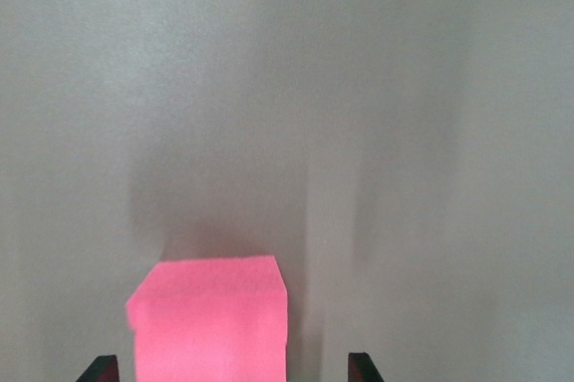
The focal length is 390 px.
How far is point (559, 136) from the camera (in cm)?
19.8
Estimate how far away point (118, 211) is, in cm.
19.2
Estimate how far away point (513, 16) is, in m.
0.187
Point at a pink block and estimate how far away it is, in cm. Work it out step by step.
Location: (209, 318)
Endpoints: (135, 359), (284, 347)
Span in pixels = √((284 − 135)² + (359 − 347)²) = 149 px
Actual span ≈ 5.4 cm
Depth = focal length × actual span ÷ span in pixels = 390 × 5.4 ÷ 149 = 14.1 cm
